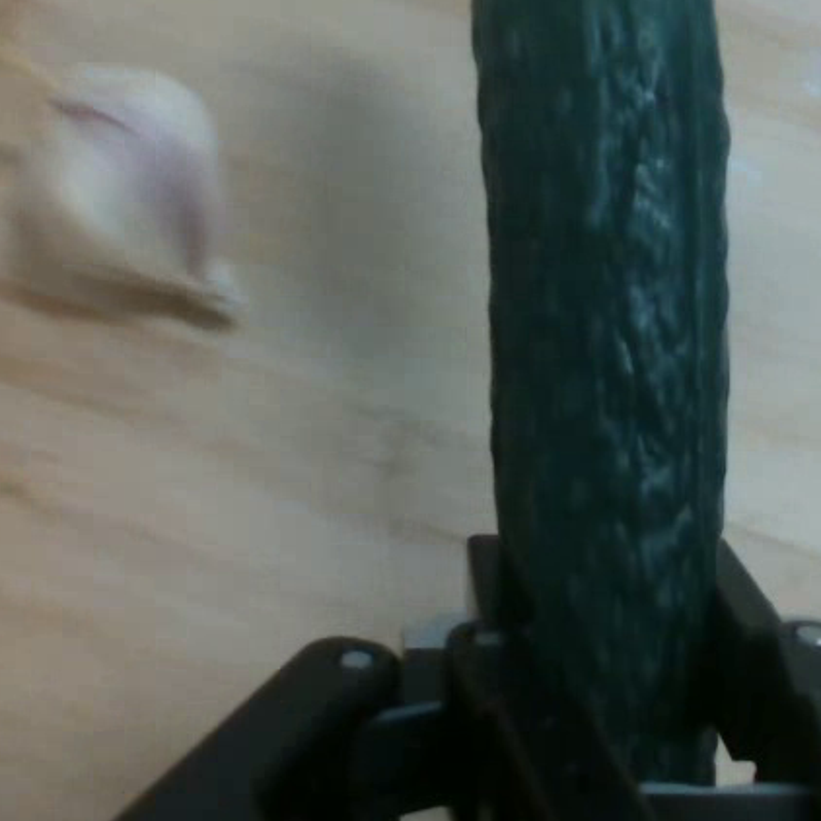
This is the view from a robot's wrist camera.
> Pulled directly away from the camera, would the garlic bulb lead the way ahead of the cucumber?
yes
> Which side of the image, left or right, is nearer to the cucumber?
right
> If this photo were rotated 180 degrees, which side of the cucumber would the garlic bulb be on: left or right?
right
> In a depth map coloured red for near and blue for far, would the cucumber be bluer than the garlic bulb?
no
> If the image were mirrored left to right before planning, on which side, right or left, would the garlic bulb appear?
right
